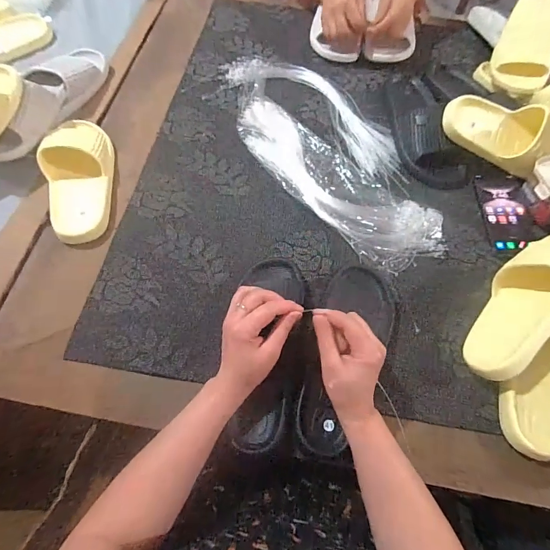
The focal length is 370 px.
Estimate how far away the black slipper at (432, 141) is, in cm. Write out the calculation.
Opposite edges: (400, 79), (445, 190)
Physical span across the view: about 21.8 cm
Span in the image = sqrt((445 - 400)^2 + (190 - 79)^2) = 120 px
Depth = focal length * physical span / span in the image = 370 * 21.8 / 120 = 67.2 cm
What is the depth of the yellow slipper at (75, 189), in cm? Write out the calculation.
Opposite edges: (68, 121), (94, 240)
Physical span across the view: about 20.2 cm
Span in the image = sqrt((94 - 68)^2 + (240 - 121)^2) = 122 px
Depth = focal length * physical span / span in the image = 370 * 20.2 / 122 = 61.3 cm
